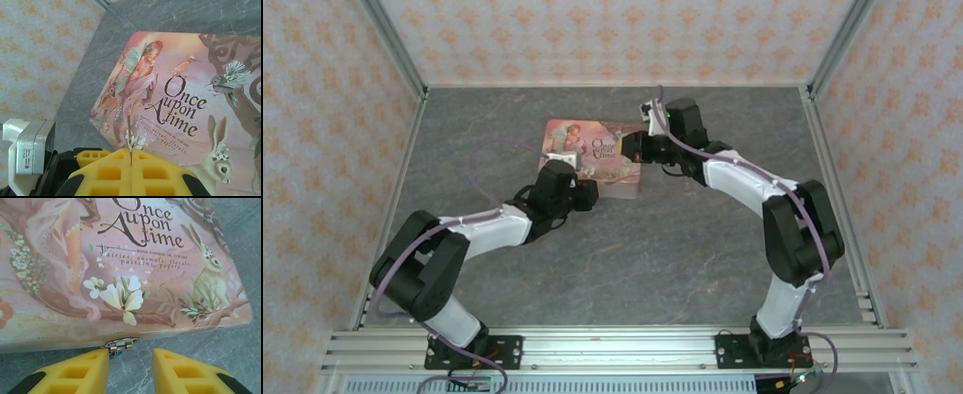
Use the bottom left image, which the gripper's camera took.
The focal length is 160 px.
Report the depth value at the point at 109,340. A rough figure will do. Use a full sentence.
In this image, the depth of the point at 109,340 is roughly 89mm.
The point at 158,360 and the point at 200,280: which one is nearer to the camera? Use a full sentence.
Looking at the point at 158,360 and the point at 200,280, what sits nearer the lens is the point at 158,360.
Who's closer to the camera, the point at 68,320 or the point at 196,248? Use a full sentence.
Of the point at 68,320 and the point at 196,248, nearest the camera position is the point at 68,320.
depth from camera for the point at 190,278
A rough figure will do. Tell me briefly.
The camera is separated from the point at 190,278 by 122mm.
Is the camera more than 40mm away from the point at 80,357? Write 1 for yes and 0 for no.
1
